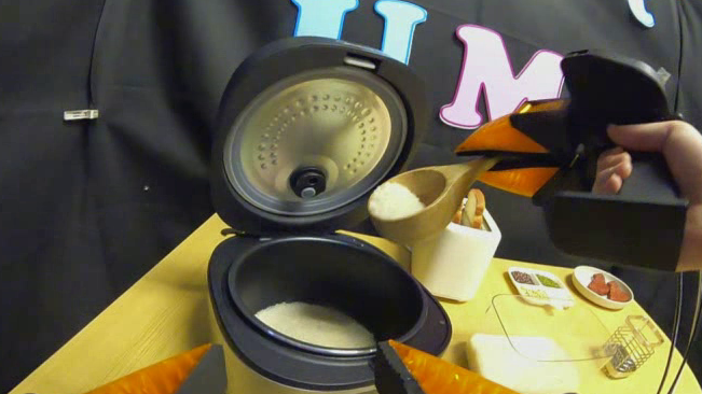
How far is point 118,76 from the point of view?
678mm

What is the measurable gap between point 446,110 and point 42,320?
3.963ft

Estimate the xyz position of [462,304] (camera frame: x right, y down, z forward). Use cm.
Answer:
(21.6, 22.8, 60.4)

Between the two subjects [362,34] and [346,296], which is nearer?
[346,296]

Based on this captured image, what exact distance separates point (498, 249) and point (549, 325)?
37.4 centimetres

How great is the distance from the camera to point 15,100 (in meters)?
0.426

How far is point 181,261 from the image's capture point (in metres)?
0.544

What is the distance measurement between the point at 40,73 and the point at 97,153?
0.977ft

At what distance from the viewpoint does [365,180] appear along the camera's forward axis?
426 mm

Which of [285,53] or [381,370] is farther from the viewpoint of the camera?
[285,53]

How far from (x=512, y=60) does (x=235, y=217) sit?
2.593 feet

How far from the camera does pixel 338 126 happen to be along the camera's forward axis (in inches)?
14.15

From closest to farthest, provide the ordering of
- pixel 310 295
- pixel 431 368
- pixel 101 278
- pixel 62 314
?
1. pixel 431 368
2. pixel 310 295
3. pixel 62 314
4. pixel 101 278

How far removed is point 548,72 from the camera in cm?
75.6

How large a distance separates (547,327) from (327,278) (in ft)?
1.554

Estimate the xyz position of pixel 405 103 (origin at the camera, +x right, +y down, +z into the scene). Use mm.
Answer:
(60, -111, 351)

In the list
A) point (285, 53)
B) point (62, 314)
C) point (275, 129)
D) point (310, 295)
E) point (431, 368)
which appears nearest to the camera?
point (431, 368)

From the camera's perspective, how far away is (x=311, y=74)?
291 mm

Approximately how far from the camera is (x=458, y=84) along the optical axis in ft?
2.553

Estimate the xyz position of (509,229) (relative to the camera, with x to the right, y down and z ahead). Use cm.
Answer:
(45.1, 10.4, 89.9)

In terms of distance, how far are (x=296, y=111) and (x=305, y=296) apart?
0.272 metres

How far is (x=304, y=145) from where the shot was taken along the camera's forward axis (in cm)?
36.4

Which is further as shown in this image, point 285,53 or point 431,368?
point 285,53
